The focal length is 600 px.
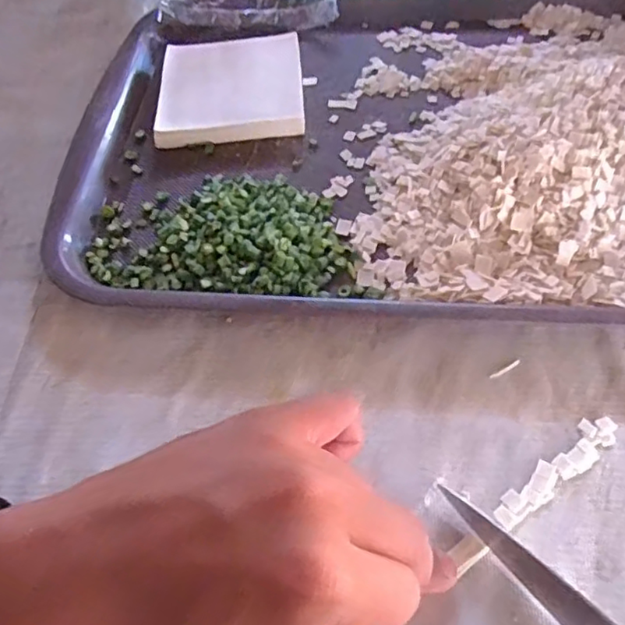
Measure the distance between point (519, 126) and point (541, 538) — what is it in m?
0.229

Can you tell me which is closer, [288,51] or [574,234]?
[574,234]

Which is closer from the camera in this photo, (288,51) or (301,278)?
(301,278)

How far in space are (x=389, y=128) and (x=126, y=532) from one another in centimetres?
30.2

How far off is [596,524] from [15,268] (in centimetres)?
34.5

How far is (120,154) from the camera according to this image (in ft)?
1.345

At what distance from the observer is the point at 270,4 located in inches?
18.79

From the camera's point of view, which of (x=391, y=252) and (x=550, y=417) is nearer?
(x=550, y=417)

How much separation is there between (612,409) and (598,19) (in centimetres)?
32.3

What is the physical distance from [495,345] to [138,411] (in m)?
0.187

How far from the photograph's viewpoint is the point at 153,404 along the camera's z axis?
0.308 meters

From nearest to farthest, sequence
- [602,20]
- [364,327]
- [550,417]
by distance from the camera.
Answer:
[550,417], [364,327], [602,20]

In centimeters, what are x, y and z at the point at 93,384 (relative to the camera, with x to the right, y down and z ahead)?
(-11.6, 3.8, 31.8)

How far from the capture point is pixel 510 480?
274 millimetres

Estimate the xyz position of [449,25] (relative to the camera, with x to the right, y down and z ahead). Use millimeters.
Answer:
(106, -223, 468)

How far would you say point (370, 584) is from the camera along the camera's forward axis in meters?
0.183

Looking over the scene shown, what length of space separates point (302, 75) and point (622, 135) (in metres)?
0.215

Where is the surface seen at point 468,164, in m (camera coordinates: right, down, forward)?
(0.091, -0.087, 0.352)

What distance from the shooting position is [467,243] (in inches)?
13.25

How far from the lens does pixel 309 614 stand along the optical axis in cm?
17.1

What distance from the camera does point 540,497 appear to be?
0.882 feet

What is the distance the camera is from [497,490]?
27.2 centimetres

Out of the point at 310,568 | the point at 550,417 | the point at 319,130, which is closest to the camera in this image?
the point at 310,568
